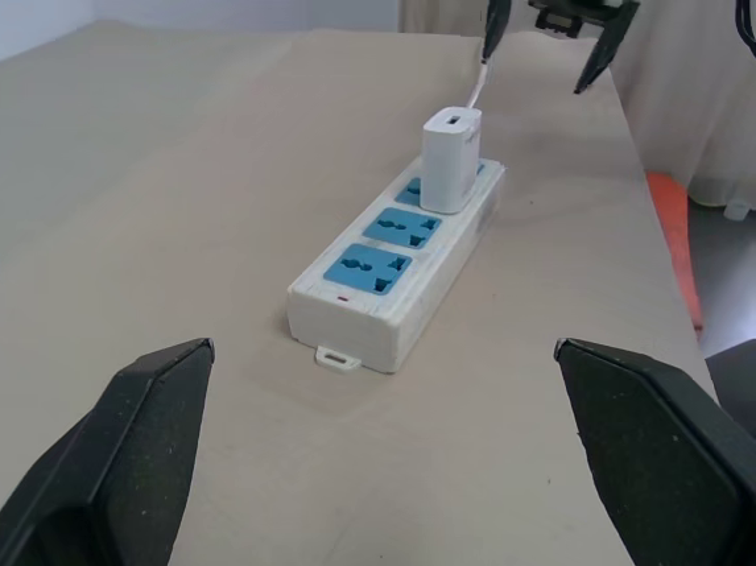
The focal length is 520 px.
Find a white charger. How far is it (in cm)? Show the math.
Pixel: (453, 131)
Opposite edges: (448, 213), (452, 107)
Span in pixels = sqrt((452 - 448)**2 + (213 - 107)**2) = 106 px
Real span ~ 5.7 cm
Depth = focal length * real span / span in pixels = 520 * 5.7 / 106 = 28.0 cm
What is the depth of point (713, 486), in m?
0.061
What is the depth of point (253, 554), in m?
0.183
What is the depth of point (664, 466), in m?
0.070
